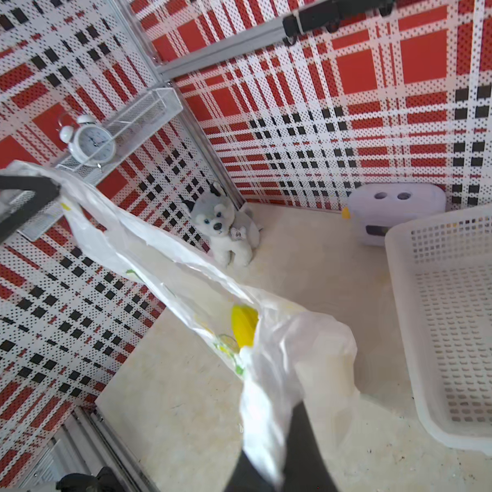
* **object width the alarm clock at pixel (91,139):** 8cm
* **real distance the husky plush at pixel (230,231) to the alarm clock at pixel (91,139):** 37cm
